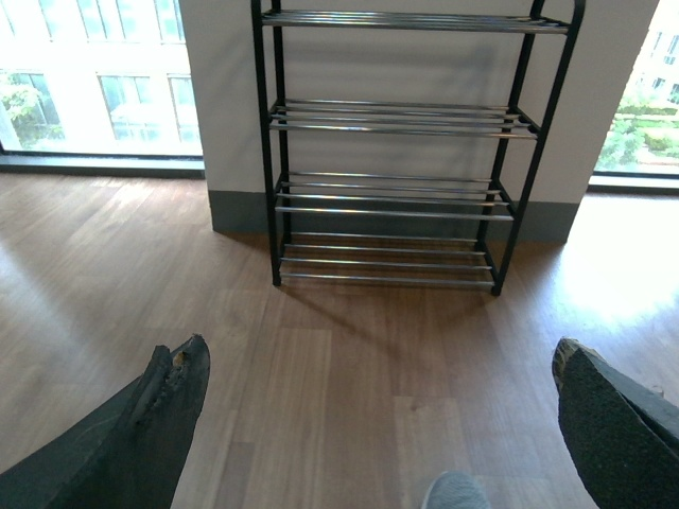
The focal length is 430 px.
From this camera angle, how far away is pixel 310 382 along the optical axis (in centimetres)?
71.0

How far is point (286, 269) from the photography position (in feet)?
3.233

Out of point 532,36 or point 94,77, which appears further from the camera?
point 94,77

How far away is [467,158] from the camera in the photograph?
1.003 metres

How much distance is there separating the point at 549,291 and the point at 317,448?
61.5cm

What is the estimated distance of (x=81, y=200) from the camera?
4.265ft

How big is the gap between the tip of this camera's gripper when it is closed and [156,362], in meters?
0.049

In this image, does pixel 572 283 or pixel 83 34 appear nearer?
pixel 572 283

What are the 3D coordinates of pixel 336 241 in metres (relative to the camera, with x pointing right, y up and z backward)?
(-0.006, 0.050, -1.114)

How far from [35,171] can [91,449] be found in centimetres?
180.1

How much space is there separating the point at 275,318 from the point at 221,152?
1.477 feet

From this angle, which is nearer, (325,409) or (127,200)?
(325,409)

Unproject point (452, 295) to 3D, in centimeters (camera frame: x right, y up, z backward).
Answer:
(24.2, -7.5, -90.7)

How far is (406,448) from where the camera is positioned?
0.617m

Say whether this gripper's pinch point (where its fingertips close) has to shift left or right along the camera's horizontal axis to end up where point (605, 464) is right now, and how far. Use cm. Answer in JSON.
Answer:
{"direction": "right", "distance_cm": 4.2}

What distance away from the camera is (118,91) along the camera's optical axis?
4.747ft

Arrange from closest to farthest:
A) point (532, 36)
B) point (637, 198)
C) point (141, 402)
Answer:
point (141, 402) → point (532, 36) → point (637, 198)

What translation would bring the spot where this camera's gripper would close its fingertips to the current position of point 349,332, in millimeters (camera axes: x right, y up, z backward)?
(11, -116, -706)

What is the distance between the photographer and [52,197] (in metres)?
1.320

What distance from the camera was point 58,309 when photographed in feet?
2.799

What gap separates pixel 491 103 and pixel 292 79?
16.85 inches

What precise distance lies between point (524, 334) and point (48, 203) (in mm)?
1377

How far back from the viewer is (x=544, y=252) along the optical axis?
3.486 feet

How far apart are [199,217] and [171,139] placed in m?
0.485

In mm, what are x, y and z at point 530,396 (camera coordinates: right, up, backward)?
(315, -223, -691)

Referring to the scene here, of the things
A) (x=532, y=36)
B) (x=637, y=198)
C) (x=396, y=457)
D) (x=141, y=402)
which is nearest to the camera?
(x=141, y=402)

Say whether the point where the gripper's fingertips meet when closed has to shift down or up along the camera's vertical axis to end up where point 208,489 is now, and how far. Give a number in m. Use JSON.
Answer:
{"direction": "down", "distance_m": 0.287}
